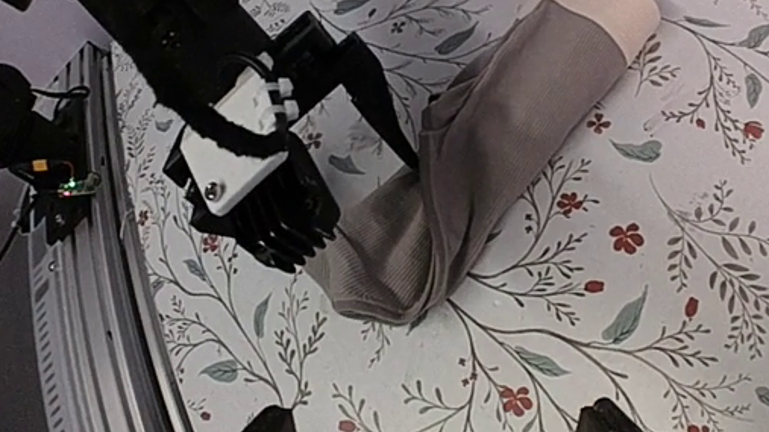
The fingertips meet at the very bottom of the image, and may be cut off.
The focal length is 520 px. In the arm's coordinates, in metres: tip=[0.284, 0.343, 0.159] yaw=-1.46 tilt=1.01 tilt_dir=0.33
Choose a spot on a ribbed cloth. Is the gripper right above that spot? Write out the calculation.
Ribbed cloth: pixel (408, 243)
Where the gripper would land: (544, 429)
Offset right in the picture ~ -0.058 m
Offset up in the picture ~ 0.097 m
Picture right, in the arm's axes = (cos(yaw), sin(yaw)) = (cos(-1.46), sin(-1.46)) = (0.111, -0.994)
Picture up, in the arm's axes = (-sin(yaw), cos(yaw)) = (0.994, 0.111)
Move = offset right * picture right + offset up * picture up = -0.058 * (0.111, -0.994) + 0.097 * (0.994, 0.111) = (0.090, 0.068) m
New position = tip + move = (0.284, 0.343) + (0.090, 0.068) = (0.374, 0.411) m
Length of the move = sqrt(0.090**2 + 0.068**2) = 0.113 m
Lined up (within 0.02 m)? 0.113 >= 0.02, so no
